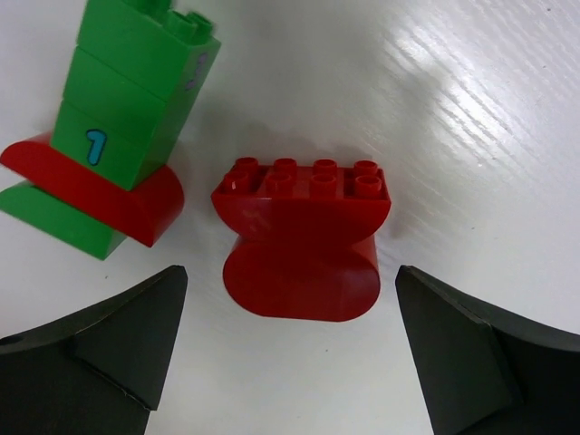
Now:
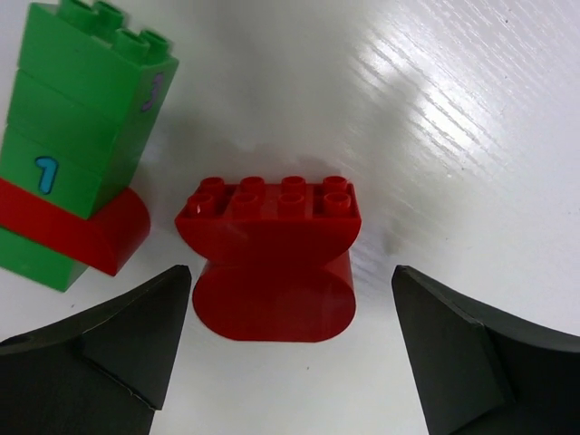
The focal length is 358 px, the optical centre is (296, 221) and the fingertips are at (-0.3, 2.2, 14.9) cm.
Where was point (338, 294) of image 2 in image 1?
[363, 276]
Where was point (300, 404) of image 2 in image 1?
[317, 384]
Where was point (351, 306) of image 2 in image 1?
[375, 288]
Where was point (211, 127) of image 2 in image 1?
[248, 110]
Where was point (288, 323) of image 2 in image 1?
[313, 301]
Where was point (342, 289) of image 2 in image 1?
[367, 270]
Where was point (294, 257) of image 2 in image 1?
[322, 236]
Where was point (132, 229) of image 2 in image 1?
[168, 204]
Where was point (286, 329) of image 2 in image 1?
[311, 306]
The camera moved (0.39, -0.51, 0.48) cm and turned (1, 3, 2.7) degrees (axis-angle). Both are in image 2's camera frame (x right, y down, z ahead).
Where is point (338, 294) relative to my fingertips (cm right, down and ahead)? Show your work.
In image 1: (363, 276)
Lens distortion: small
Corrected for the turn = (363, 276) rotated by (-1, -3, -2.7) degrees = (347, 279)
Parallax in y = 279 - 294 = -15 px
Pixels from centre = 279 - 221 = 58 px
Depth = (focal length * move down - pixels from centre * move ahead) / parallax = (358 * (-0.51) - 58 * 0.48) / (-15) = (-182.58 - 27.84) / (-15) = -210.42 / (-15) = 14.0 cm
Right of the camera = (x - centre x) * depth / focal length = (338 - 296) * 14.0 / 358 = 1.6 cm
Down from the camera = (y - centre y) * depth / focal length = (294 - 221) * 14.0 / 358 = 2.9 cm
Offset = (right, down, depth) - fingertips = (1.6, 2.9, 14.0) - (-0.3, 2.2, 14.9) = (1.9, 0.7, -0.9) cm
Is that point where the fingertips would close? yes
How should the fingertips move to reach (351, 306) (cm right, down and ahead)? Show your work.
In image 1: (375, 288)
Lens distortion: small
Corrected for the turn = (375, 288) rotated by (-1, -3, -2.7) degrees = (359, 290)
Parallax in y = 290 - 306 = -16 px
Pixels from centre = 290 - 221 = 69 px
Depth = (focal length * move down - pixels from centre * move ahead) / parallax = (358 * (-0.51) - 69 * 0.48) / (-16) = (-182.58 - 33.12) / (-16) = -215.7 / (-16) = 13.5 cm
Right of the camera = (x - centre x) * depth / focal length = (351 - 296) * 13.5 / 358 = 2.1 cm
Down from the camera = (y - centre y) * depth / focal length = (306 - 221) * 13.5 / 358 = 3.2 cm
Offset = (right, down, depth) - fingertips = (2.1, 3.2, 13.5) - (-0.3, 2.2, 14.9) = (2.4, 1.0, -1.4) cm
Is that point where the fingertips would close? maybe
